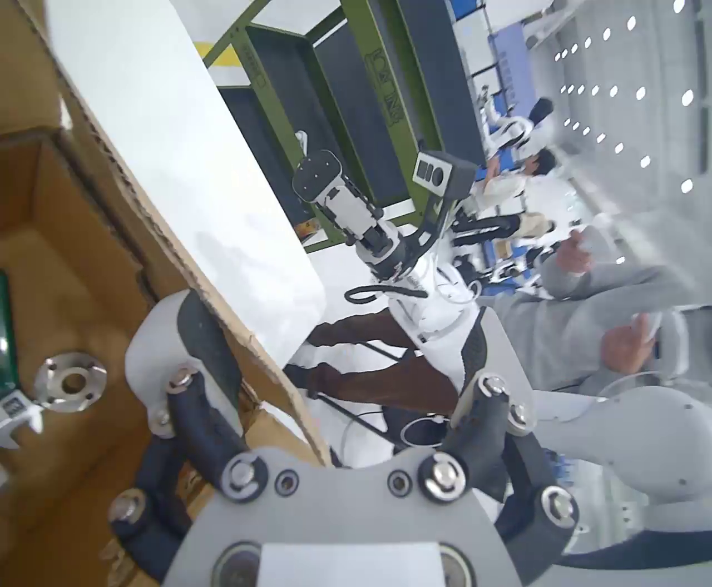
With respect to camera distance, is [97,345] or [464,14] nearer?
[97,345]

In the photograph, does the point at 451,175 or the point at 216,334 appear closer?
the point at 216,334

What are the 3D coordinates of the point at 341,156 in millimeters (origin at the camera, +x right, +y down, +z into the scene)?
(-22, -546, 1030)

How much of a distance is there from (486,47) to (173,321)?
4.999 metres

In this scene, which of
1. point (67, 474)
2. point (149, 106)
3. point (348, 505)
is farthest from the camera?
point (149, 106)

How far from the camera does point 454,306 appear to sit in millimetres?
386

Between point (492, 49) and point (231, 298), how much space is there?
15.927ft

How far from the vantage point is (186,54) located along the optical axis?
0.366 meters

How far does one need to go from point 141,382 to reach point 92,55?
43.1 centimetres

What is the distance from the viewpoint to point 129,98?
0.999 ft

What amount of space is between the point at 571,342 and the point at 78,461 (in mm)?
852

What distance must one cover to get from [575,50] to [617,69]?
88.8 cm

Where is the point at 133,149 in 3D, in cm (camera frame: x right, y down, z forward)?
(-26.1, -17.9, 30.7)

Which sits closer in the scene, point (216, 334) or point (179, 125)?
point (216, 334)

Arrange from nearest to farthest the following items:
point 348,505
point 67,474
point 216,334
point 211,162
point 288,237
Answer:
point 348,505
point 216,334
point 67,474
point 211,162
point 288,237

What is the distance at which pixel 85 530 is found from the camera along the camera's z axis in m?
0.166

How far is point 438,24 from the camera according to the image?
2.864ft

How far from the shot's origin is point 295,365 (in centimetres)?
128.2

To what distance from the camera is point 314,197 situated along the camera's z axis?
27.4 centimetres

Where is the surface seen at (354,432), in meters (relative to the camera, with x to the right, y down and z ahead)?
(0.040, 0.712, 1.368)

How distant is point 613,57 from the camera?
9.407 feet

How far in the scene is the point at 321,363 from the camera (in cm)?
120.5

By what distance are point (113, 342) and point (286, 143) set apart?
735 mm
